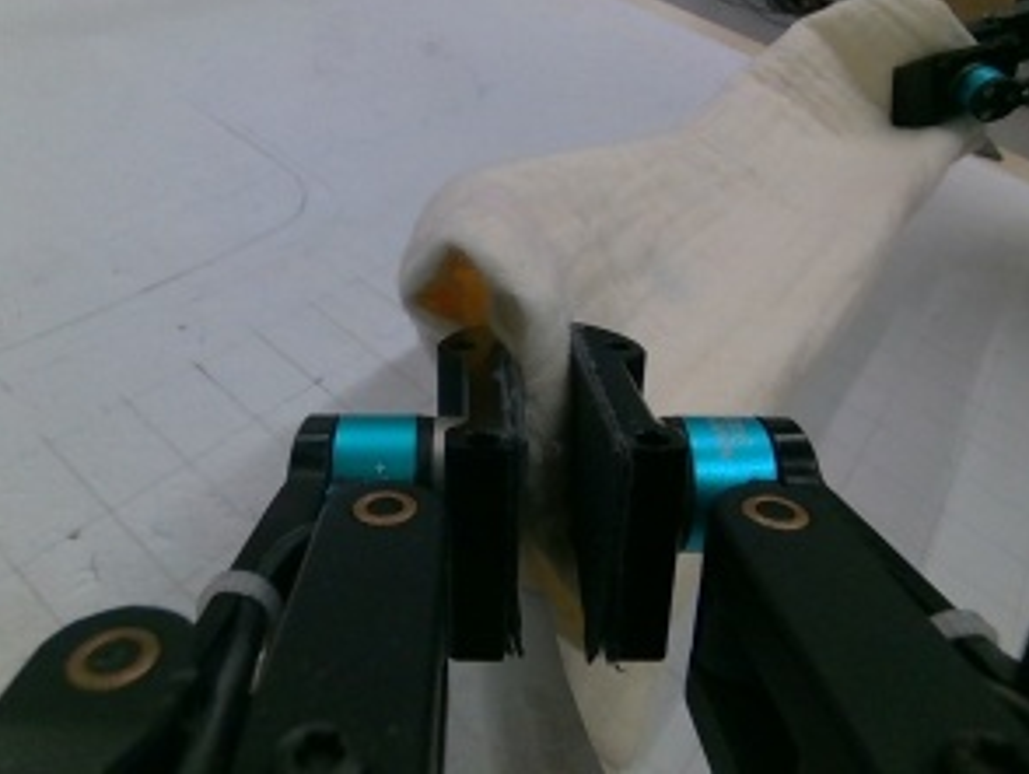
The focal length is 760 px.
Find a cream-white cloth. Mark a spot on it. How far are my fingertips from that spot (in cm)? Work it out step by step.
Where the fingertips would meet: at (523, 404), depth ≈ 11.4 cm
Cream-white cloth: at (698, 239), depth ≈ 19.8 cm
Ahead = object depth − fingertip depth = 19.8 − 11.4 = 8.4 cm
Right of the fingertips ≈ 5.3 cm
Down from the fingertips ≈ -3.7 cm
Total distance = √(ahead² + right² + down²) = √(8.4² + 5.3² + (-3.7)²) = 10.6 cm
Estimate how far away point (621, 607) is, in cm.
8.2
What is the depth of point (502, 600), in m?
0.08
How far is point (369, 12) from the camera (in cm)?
39.7
